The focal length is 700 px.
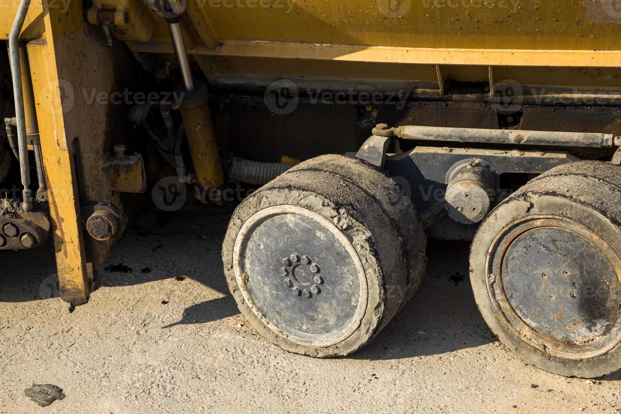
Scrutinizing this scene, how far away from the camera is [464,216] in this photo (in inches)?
136

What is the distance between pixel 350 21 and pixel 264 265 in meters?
1.25

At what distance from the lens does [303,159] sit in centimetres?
410

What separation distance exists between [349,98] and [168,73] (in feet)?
3.46

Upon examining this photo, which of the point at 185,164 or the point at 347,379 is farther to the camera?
the point at 185,164

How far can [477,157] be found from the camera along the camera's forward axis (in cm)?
355

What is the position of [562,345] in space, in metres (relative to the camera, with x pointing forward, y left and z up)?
(3.14, -1.13, -0.62)

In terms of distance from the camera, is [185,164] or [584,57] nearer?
[584,57]

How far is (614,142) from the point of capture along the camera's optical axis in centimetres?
341

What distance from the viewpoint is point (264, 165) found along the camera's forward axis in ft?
13.5

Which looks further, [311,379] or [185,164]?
[185,164]

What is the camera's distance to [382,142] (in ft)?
12.0

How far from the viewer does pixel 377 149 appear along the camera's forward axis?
3633 millimetres

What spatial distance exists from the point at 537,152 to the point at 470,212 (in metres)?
0.47

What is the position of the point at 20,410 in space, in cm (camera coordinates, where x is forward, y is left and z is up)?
(317, 131, -92)

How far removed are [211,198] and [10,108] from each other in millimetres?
1216

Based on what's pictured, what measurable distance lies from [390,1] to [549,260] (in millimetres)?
1376

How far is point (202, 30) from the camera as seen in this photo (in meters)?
3.54

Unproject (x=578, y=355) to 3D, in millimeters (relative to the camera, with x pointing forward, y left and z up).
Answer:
(3104, -1189, -657)

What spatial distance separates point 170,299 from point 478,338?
171 cm

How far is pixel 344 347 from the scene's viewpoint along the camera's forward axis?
3326 mm
